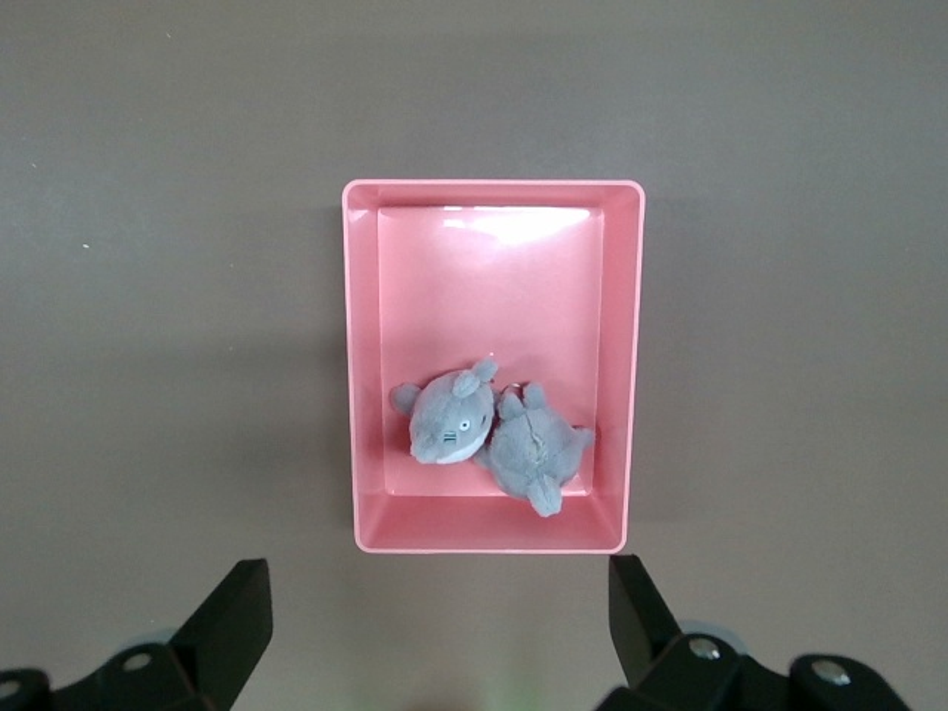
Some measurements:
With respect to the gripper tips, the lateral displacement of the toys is 6.6cm to the right.
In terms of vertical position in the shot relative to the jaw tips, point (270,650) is further down.
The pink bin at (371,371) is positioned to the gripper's left.
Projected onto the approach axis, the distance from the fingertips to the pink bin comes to 38.6cm.
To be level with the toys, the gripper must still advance 35.5cm.
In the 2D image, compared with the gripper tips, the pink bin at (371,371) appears higher.
